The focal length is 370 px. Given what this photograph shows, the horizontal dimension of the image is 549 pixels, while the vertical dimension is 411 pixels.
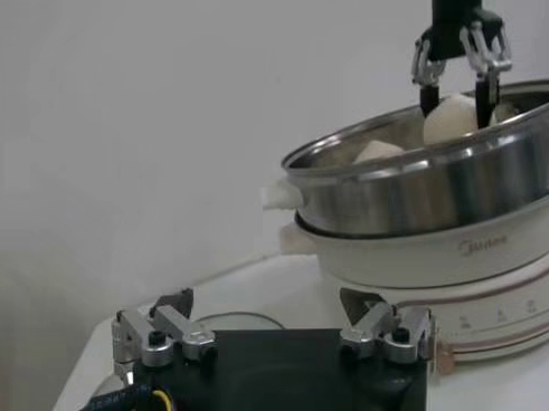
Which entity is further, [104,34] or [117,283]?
[117,283]

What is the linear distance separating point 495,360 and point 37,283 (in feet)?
2.478

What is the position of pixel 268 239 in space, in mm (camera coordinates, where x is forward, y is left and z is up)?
(757, 13, -70)

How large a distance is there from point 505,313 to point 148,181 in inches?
23.09

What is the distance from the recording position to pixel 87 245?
693 mm

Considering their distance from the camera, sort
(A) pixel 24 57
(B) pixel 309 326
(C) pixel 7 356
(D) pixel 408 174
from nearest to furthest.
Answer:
(D) pixel 408 174 → (B) pixel 309 326 → (A) pixel 24 57 → (C) pixel 7 356

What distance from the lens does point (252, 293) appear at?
0.634m

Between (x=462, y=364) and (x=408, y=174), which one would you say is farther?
(x=462, y=364)

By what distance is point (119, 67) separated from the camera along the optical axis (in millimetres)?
640

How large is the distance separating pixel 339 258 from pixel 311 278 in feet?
0.779

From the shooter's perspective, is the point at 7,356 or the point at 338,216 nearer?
the point at 338,216

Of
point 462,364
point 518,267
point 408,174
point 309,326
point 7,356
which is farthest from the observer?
point 7,356

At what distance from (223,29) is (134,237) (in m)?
0.425

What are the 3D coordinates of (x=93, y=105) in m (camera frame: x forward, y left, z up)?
(0.645, 0.330, 0.182)

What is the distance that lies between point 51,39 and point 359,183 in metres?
0.605

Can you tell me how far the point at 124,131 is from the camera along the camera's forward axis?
66.3cm

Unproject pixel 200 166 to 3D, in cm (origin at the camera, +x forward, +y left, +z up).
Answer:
(70.1, 14.3, 7.4)

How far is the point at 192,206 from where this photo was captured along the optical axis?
28.12 inches

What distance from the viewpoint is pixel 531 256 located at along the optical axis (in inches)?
12.99

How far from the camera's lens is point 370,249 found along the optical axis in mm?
351

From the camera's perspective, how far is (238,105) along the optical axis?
2.264 ft

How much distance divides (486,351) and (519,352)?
0.140ft

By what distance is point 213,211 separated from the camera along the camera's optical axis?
2.375 ft
